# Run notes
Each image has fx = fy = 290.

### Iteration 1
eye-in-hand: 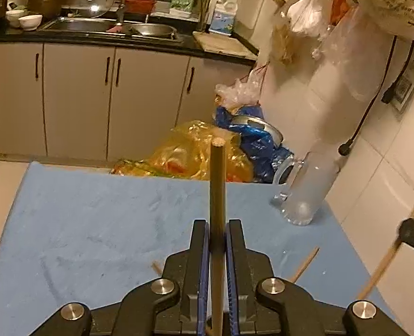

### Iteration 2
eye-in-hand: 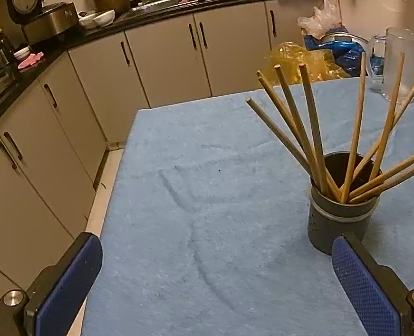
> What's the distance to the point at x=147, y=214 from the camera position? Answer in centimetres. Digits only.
42.9
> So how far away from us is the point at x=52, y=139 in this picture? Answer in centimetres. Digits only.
119.3
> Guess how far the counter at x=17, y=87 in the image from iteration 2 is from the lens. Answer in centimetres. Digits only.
98.4
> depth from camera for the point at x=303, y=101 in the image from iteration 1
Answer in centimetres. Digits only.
102.1
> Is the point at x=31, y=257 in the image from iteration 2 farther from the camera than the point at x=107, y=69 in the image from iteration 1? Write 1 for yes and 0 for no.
0
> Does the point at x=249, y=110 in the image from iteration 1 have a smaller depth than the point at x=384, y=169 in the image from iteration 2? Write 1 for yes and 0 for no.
0
